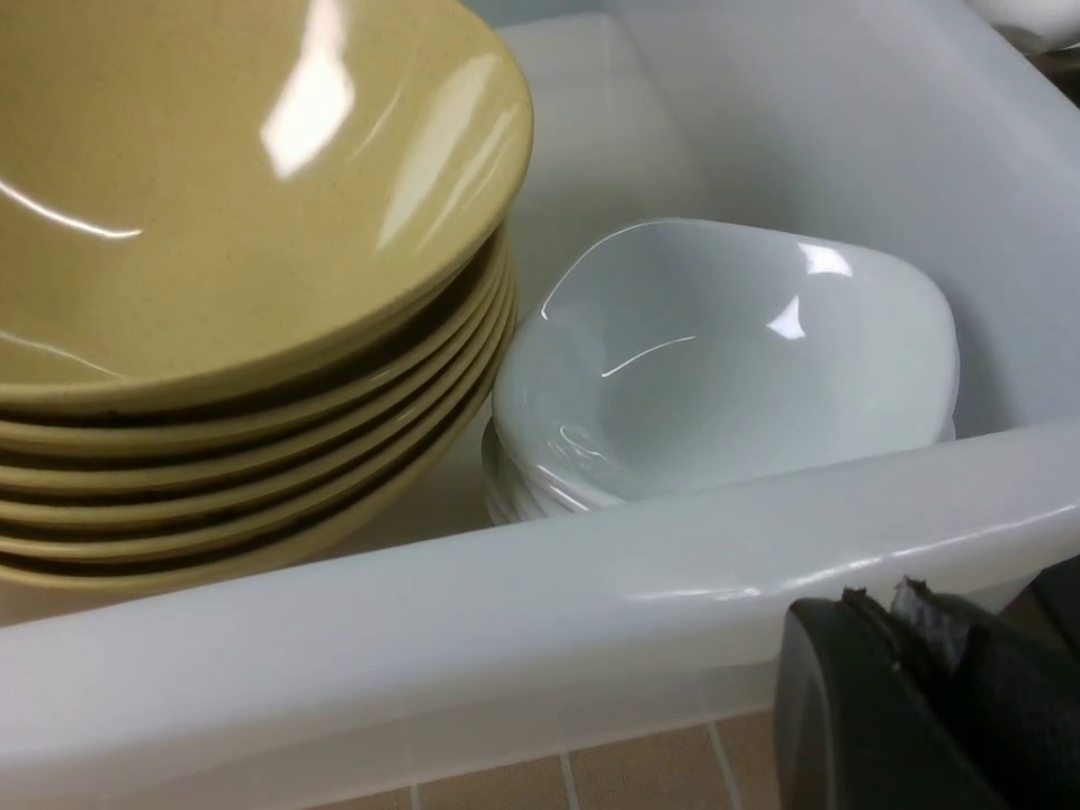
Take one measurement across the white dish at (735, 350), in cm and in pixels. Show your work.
Actual span: about 13.3 cm
Edge pixels: (497, 384), (949, 312)
Span in the image = sqrt((949 - 497)^2 + (384 - 312)^2) = 458 px
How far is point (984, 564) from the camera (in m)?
0.19
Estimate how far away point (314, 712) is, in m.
0.18
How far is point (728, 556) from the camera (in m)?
0.19
